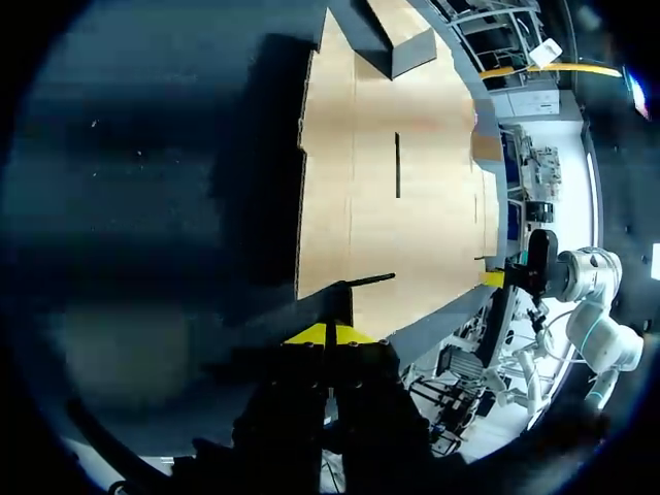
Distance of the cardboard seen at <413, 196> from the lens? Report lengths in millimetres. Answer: 135 mm
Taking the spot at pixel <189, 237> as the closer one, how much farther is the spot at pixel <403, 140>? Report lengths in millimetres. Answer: 61 mm
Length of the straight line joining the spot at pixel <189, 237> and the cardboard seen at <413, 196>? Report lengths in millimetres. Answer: 129 mm
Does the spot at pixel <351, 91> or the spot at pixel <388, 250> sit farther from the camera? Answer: the spot at pixel <388, 250>
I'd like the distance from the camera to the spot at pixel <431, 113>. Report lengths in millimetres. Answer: 151 mm
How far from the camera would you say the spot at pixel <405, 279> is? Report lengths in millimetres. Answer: 136 mm
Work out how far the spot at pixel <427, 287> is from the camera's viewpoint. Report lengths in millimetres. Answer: 157 mm
